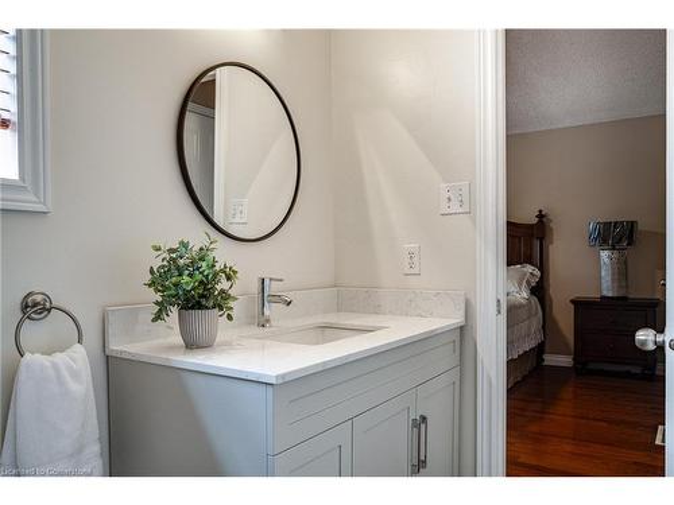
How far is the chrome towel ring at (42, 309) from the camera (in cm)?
120.0
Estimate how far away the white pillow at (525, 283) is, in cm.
431.2
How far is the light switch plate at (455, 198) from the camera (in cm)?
187.9
